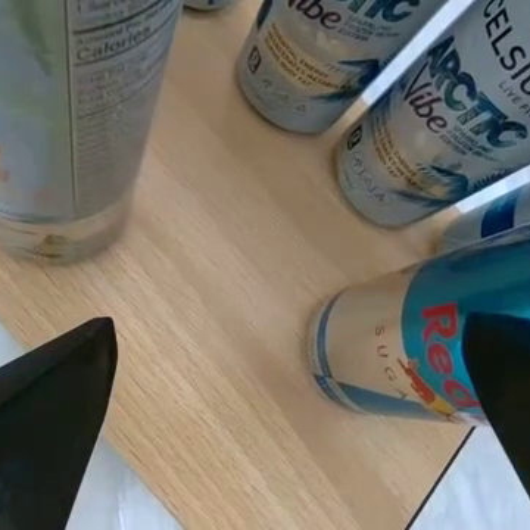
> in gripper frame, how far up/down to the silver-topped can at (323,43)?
up 2.7 inches
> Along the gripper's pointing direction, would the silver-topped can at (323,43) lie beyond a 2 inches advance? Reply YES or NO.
YES
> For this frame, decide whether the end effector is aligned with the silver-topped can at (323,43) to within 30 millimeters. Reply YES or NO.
NO
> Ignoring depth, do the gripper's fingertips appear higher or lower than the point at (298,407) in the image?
higher
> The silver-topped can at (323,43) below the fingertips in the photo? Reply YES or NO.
NO
